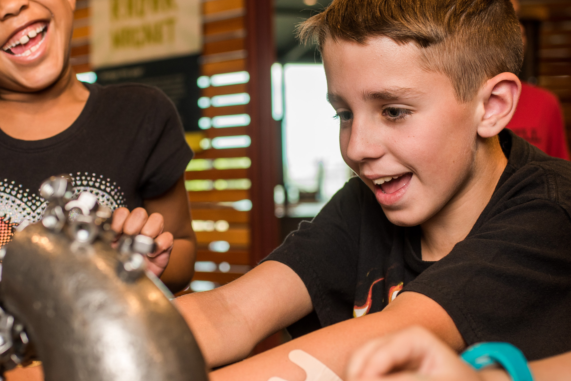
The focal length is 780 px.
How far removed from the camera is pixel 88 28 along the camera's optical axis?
4035 mm

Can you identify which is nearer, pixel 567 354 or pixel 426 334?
pixel 426 334

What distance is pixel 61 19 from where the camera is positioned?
1434mm

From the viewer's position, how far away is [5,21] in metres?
1.37

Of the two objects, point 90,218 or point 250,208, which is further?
point 250,208

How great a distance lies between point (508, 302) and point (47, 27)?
37.9 inches

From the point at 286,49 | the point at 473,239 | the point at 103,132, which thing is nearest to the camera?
the point at 473,239

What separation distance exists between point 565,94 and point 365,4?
4.08 meters

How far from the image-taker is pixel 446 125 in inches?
41.5

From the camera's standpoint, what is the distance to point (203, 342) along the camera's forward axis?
0.99 meters

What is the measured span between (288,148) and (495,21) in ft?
39.5

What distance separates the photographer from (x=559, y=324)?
959 mm

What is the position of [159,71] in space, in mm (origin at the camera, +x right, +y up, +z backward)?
(-612, 572, -3768)

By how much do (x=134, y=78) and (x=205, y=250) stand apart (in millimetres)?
926

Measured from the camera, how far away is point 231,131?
359 cm

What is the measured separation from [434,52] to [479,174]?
19 cm

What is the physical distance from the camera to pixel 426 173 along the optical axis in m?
1.05

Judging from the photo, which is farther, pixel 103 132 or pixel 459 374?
pixel 103 132

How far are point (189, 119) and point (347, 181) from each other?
243 cm

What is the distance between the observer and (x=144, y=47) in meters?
3.83

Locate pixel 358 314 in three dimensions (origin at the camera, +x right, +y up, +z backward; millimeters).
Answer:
(109, -188, -1192)

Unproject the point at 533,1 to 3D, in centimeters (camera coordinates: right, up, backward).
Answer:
(147, 113, -491)

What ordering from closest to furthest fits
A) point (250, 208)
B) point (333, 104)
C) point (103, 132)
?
point (333, 104) < point (103, 132) < point (250, 208)
